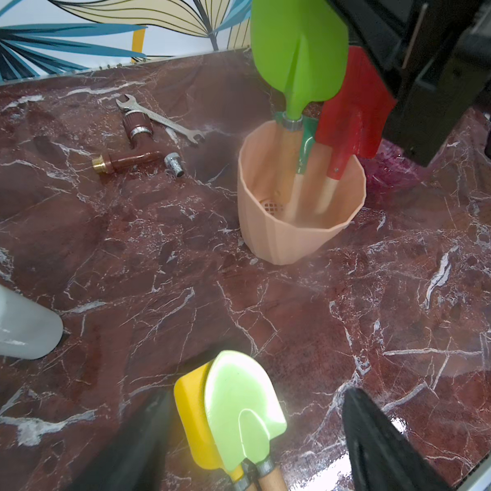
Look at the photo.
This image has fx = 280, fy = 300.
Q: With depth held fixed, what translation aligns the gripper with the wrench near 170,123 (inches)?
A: left: 5.3; up: 2.0
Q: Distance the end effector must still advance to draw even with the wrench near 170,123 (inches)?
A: 16.0
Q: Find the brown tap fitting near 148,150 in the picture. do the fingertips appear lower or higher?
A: lower
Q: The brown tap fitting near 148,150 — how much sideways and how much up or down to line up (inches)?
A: left: 5.9; up: 0.9
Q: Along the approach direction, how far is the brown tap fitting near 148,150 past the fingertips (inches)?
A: 13.4
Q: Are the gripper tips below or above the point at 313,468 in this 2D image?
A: above
